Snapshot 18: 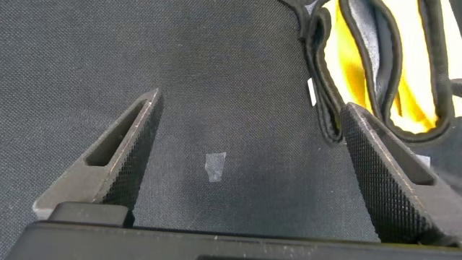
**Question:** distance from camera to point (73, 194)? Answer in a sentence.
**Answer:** Along the camera's viewing axis, point (73, 194) is 7.0 centimetres out.

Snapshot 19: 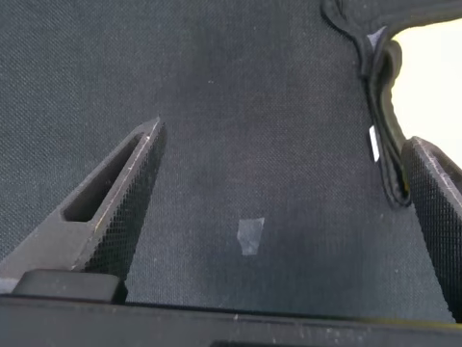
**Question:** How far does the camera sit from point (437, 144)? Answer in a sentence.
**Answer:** Judging by eye, point (437, 144) is 23.5 centimetres from the camera.

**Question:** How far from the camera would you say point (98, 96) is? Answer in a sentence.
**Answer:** The distance between the lens and point (98, 96) is 20.1 centimetres.

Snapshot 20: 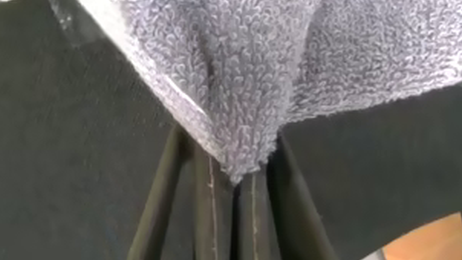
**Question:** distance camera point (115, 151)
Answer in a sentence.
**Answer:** Judging by eye, point (115, 151) is 22.6 centimetres from the camera.

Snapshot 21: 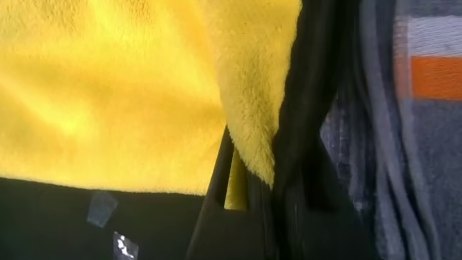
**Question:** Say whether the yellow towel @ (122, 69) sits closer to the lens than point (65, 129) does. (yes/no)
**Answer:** yes

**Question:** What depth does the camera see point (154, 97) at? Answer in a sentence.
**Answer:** Measured from the camera, point (154, 97) is 18.4 centimetres away.

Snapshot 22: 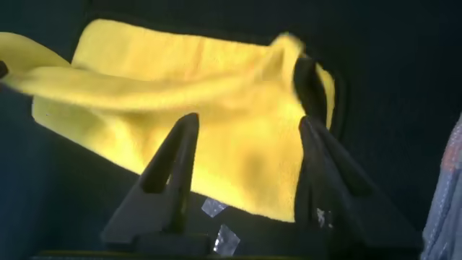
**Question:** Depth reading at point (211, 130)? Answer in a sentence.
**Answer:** The range from the camera to point (211, 130) is 18.2 centimetres.

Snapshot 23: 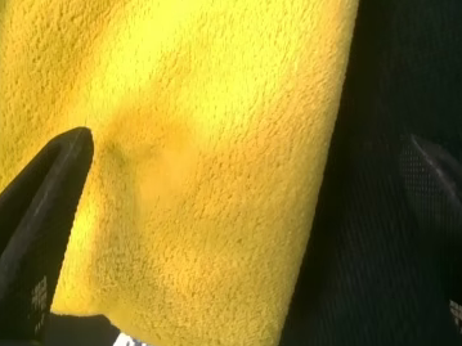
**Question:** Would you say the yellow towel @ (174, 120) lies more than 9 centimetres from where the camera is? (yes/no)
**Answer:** yes

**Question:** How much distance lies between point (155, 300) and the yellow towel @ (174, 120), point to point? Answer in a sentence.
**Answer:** The segment joining point (155, 300) and the yellow towel @ (174, 120) has a length of 5.6 centimetres.

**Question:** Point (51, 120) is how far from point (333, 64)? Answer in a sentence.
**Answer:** From point (333, 64) to point (51, 120) it is 9.3 centimetres.

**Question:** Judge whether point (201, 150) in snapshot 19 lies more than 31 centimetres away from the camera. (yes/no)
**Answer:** no

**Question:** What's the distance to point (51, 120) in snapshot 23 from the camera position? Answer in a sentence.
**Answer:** The distance between the lens and point (51, 120) in snapshot 23 is 13.9 centimetres.

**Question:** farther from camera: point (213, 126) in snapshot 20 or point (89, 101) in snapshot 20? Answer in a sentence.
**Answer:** Of point (213, 126) in snapshot 20 and point (89, 101) in snapshot 20, the one farther from the camera is point (89, 101) in snapshot 20.

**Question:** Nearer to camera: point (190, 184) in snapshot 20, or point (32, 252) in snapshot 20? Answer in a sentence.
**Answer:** Of point (190, 184) in snapshot 20 and point (32, 252) in snapshot 20, the shallower in depth is point (190, 184) in snapshot 20.

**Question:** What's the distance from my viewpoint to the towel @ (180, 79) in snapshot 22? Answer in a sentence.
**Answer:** The range from the camera to the towel @ (180, 79) in snapshot 22 is 20.1 centimetres.

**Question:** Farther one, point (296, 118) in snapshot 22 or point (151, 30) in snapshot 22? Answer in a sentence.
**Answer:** Between point (151, 30) in snapshot 22 and point (296, 118) in snapshot 22, the one that lies farther from the camera is point (151, 30) in snapshot 22.

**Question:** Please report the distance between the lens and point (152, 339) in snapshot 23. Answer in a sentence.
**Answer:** The camera is separated from point (152, 339) in snapshot 23 by 12.9 centimetres.

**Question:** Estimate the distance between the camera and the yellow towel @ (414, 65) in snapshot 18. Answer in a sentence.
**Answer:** The depth of the yellow towel @ (414, 65) in snapshot 18 is 23.5 centimetres.

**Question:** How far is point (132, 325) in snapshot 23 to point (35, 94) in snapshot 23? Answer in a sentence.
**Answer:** In the real scene, point (132, 325) in snapshot 23 and point (35, 94) in snapshot 23 are separated by 8.2 centimetres, point to point.

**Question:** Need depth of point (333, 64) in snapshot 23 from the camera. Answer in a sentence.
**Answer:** The z-distance from the camera to point (333, 64) in snapshot 23 is 12.0 centimetres.

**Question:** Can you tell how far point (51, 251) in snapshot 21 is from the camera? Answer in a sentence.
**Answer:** The camera sees point (51, 251) in snapshot 21 at a depth of 26.4 centimetres.

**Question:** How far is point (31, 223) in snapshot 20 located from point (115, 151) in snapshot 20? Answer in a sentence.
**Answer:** The 3D distance between point (31, 223) in snapshot 20 and point (115, 151) in snapshot 20 comes to 5.1 centimetres.

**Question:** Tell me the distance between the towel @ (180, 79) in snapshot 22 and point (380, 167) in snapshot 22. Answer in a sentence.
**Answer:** In the real scene, the towel @ (180, 79) in snapshot 22 and point (380, 167) in snapshot 22 are separated by 16.9 centimetres, point to point.

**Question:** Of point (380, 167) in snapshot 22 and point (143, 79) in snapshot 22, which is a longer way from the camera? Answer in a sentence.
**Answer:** When point (380, 167) in snapshot 22 and point (143, 79) in snapshot 22 are compared by camera distance, the farther is point (143, 79) in snapshot 22.

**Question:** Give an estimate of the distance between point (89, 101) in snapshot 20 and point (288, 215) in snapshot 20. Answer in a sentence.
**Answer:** The real-world distance between point (89, 101) in snapshot 20 and point (288, 215) in snapshot 20 is approximately 15.0 centimetres.

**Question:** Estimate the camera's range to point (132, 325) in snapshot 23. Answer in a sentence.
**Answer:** Measured from the camera, point (132, 325) in snapshot 23 is 13.1 centimetres away.

